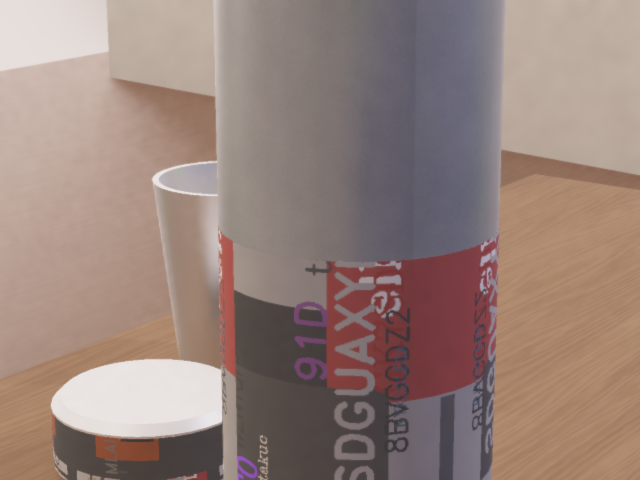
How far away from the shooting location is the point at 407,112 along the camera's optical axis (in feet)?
1.425

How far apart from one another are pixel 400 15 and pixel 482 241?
77mm

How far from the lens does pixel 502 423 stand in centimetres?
72.9

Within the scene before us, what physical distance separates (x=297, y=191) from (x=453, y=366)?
7.2 cm

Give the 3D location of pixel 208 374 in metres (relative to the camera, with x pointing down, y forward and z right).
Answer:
(0.060, 0.694, -0.050)

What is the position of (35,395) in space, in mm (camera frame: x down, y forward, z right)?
(77, 766, -141)

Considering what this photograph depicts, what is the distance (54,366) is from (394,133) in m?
0.414

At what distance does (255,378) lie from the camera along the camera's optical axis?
0.468 m

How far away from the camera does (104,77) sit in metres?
6.070

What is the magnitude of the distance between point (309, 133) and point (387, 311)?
2.24 inches

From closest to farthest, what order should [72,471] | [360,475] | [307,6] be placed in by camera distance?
[307,6], [360,475], [72,471]

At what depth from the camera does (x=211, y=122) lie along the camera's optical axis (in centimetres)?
521.5

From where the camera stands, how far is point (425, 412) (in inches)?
18.18

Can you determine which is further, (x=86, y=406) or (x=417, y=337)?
(x=86, y=406)

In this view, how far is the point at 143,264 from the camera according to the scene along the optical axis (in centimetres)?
362.0

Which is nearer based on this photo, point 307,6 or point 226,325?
point 307,6

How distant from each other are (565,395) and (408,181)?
0.350 meters

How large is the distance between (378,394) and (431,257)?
1.72 inches

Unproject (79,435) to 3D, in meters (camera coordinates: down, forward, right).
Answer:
(0.082, 0.646, -0.100)

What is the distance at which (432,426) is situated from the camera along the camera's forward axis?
464mm

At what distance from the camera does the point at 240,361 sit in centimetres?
47.3

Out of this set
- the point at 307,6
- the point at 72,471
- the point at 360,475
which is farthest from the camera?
the point at 72,471
